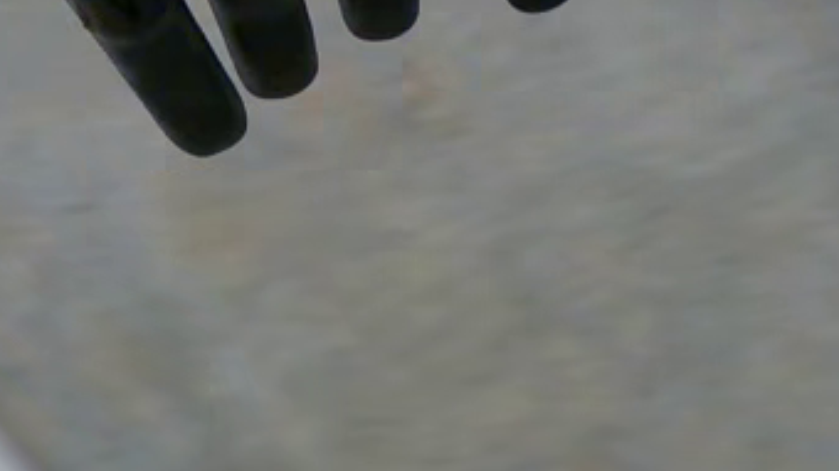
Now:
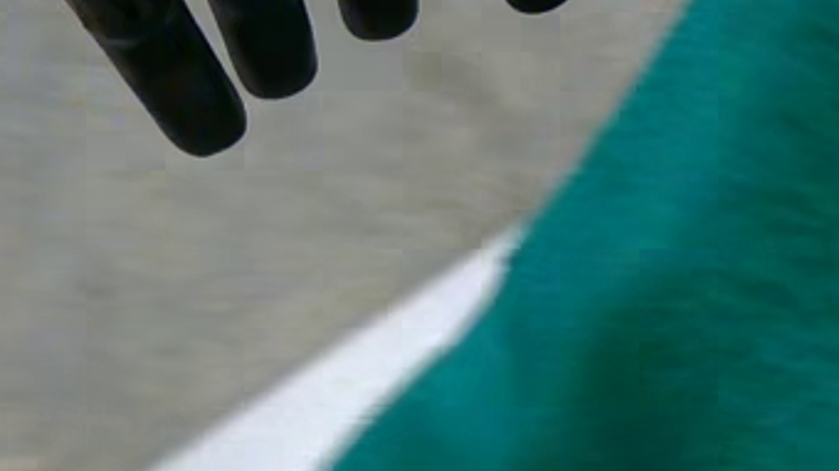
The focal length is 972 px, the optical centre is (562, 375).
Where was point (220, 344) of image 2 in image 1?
out of view
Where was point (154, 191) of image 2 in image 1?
[806, 362]
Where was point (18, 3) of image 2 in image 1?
[703, 227]
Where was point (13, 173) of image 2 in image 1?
[703, 362]
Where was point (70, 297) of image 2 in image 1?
[745, 457]
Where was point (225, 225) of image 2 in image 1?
out of view
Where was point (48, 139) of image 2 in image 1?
[727, 331]
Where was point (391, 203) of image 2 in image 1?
out of view
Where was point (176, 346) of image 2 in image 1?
out of view
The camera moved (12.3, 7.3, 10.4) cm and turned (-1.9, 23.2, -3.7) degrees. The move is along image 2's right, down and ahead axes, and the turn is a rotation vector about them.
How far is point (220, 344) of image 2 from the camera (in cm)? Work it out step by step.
Match in image 1: out of view, so can't triangulate
Depth by eye: about 55.8 cm
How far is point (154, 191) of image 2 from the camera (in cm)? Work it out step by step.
Match in image 1: (806, 362)
Lens distortion: small
Without the rotation = (806, 362) rotated by (1.9, -23.2, 3.7) degrees = (408, 333)
Parallax in x = 408 - 154 = 254 px
Pixels from centre = 408 - 562 = -154 px
Depth = (focal length * move right - pixels from centre * move ahead) / parallax = (972 * 12.3 - (-154) * 10.4) / 254 = (11955.6 - (-1601.6)) / 254 = 13557.2 / 254 = 53.4 cm
